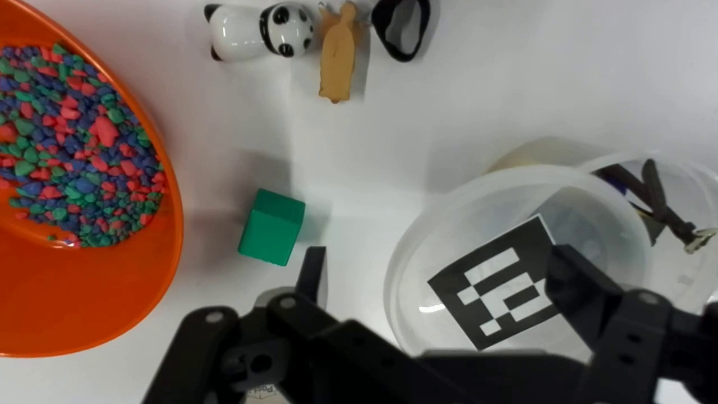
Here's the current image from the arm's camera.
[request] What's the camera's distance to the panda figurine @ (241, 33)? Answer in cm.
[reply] 19.9 cm.
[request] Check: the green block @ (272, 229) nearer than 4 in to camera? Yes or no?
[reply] No.
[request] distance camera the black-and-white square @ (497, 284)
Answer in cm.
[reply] 19.7 cm.
